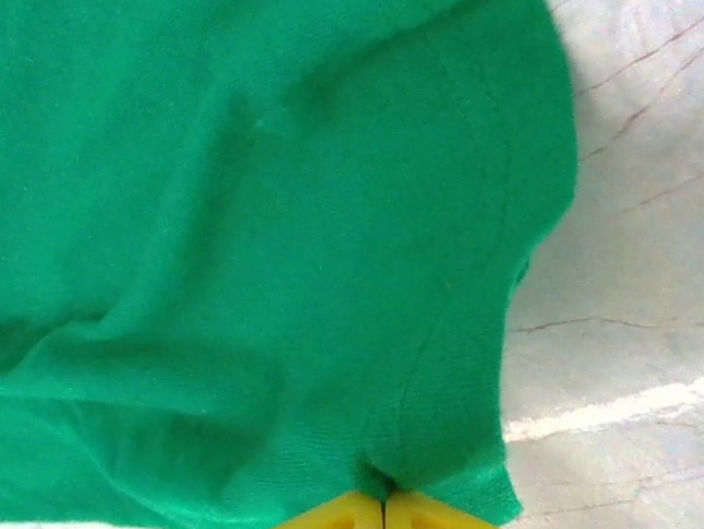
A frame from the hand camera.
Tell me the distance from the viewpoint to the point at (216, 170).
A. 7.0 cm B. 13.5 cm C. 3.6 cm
B
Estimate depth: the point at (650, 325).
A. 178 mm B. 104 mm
B
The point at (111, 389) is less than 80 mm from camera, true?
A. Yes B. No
B
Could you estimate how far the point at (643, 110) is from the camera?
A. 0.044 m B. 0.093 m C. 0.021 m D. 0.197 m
B
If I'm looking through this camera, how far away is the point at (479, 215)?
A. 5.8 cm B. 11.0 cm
B
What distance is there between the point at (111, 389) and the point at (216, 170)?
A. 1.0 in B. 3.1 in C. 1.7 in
B
